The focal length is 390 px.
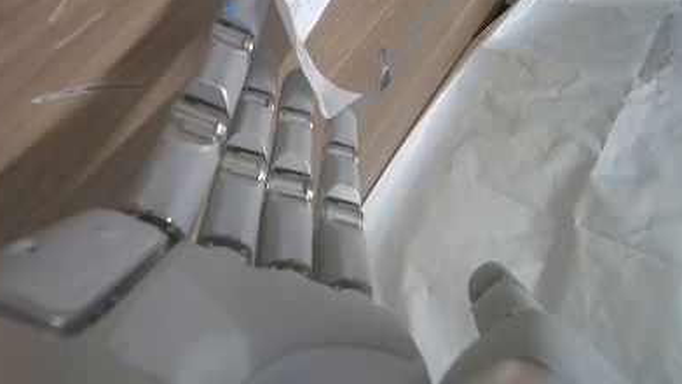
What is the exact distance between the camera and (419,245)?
534 millimetres

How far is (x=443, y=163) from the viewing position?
57.2 centimetres

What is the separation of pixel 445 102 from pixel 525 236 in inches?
8.45

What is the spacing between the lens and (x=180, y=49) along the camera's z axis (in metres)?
0.149

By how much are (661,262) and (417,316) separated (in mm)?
272

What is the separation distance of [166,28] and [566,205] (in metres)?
0.514

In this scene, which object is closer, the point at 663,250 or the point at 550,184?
the point at 663,250

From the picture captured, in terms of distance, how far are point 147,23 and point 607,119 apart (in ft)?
1.926

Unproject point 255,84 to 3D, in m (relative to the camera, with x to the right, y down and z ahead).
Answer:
(-0.028, -0.032, 0.124)

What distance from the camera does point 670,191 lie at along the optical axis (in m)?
0.484

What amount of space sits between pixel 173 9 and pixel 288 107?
2.24 inches

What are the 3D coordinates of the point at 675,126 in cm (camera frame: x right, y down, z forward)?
(41.7, -7.6, 51.5)

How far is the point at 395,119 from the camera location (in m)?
0.465

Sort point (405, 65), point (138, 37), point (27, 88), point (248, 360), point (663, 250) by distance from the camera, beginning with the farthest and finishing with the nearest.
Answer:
point (663, 250) → point (405, 65) → point (138, 37) → point (27, 88) → point (248, 360)

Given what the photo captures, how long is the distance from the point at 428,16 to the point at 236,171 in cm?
34.4

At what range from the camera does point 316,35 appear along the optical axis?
0.763 feet

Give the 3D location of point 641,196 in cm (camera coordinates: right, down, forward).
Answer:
(35.6, 0.4, 49.0)

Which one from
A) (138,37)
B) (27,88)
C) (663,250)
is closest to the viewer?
(27,88)

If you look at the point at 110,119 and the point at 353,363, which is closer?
the point at 353,363

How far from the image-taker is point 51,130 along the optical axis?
12.1cm

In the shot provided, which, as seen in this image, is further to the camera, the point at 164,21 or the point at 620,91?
the point at 620,91

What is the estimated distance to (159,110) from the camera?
155 mm

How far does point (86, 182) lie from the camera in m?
0.141
